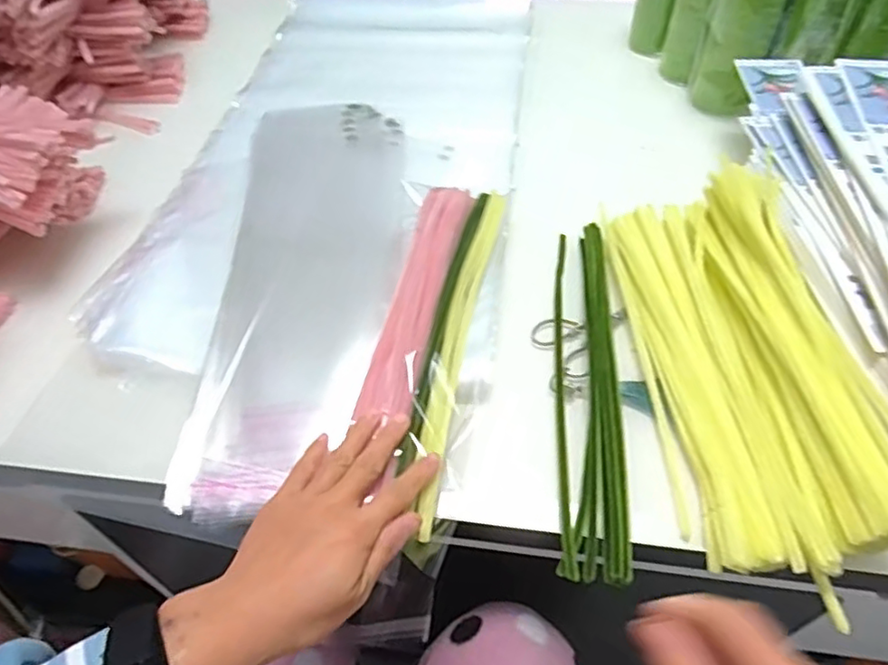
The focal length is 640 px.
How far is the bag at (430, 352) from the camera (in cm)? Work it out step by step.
Edges: (465, 194), (398, 470)
True span ~ 21.2 cm
Apparent span = sqrt((465 - 398)**2 + (470 - 194)**2) = 284 px
Distance = focal length * true span / apparent span = 640 * 21.2 / 284 = 47.8 cm
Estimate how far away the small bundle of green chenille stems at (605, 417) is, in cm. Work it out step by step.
Edges: (586, 227), (595, 580)
True span ~ 25.7 cm
Apparent span = sqrt((595 - 586)**2 + (580 - 227)**2) = 353 px
Distance = focal length * true span / apparent span = 640 * 25.7 / 353 = 46.6 cm
